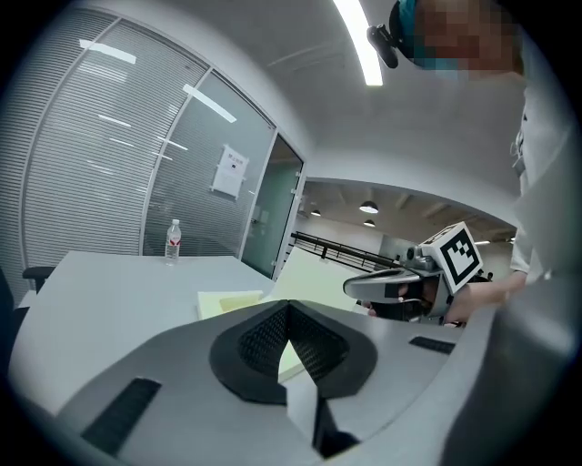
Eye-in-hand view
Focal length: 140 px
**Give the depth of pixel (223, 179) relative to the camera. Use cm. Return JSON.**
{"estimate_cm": 123.5}

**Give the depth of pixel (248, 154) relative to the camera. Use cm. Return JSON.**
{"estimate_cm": 137.8}

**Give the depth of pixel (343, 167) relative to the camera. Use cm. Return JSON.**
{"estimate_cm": 210.6}

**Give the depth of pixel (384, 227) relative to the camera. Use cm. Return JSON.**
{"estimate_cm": 448.9}

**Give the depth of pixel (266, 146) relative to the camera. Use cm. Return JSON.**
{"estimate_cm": 154.0}

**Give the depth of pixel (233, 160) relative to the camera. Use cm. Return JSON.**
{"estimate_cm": 125.2}

